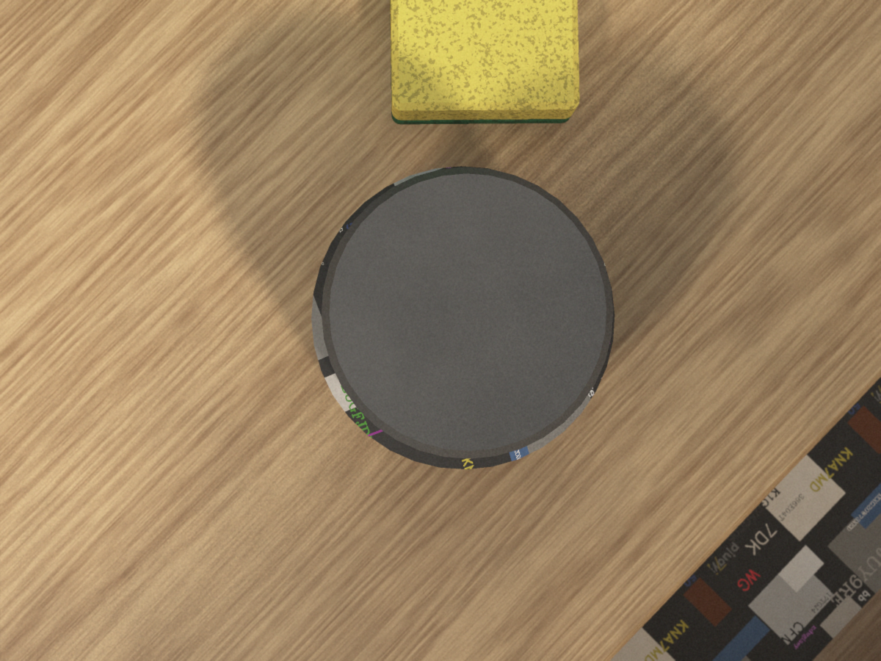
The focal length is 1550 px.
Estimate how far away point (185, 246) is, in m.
0.484
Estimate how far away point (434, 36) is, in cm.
46.6
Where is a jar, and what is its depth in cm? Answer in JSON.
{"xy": [462, 317], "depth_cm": 39.1}
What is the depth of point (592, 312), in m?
0.392
